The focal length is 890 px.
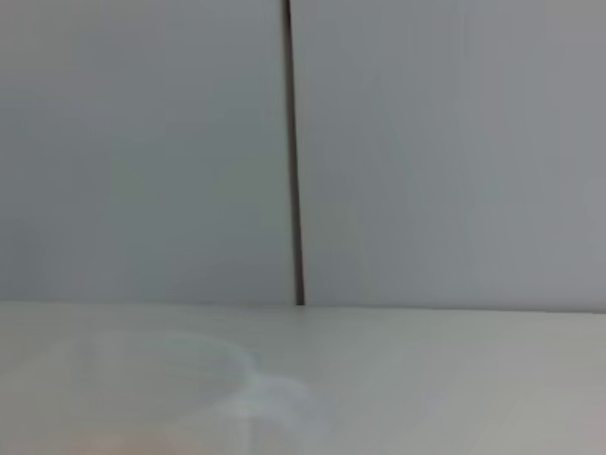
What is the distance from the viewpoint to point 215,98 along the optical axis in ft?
1.681

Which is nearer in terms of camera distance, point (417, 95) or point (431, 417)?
point (431, 417)

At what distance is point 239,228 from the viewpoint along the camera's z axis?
1.729 ft

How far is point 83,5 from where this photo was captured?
0.522 metres

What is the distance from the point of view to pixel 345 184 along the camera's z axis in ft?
1.661

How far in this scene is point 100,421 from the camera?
0.390 meters

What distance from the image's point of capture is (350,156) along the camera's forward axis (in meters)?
0.502

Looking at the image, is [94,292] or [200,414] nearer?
[200,414]

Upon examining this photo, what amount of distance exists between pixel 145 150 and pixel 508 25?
0.218 metres

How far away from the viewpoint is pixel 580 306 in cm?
50.2

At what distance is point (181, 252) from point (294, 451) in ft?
0.688

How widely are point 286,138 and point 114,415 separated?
18.8cm

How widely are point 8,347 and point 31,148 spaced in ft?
0.422

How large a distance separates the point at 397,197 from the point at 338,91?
2.68 inches

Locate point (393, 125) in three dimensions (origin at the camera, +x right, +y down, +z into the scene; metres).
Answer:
(0.050, -0.056, 0.492)

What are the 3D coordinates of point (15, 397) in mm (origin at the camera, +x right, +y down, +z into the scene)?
(-134, 79, 420)

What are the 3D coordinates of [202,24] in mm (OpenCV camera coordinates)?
(-57, -116, 505)

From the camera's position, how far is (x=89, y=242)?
0.553 m

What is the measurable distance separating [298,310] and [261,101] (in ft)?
0.408

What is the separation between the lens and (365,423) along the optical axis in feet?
1.239
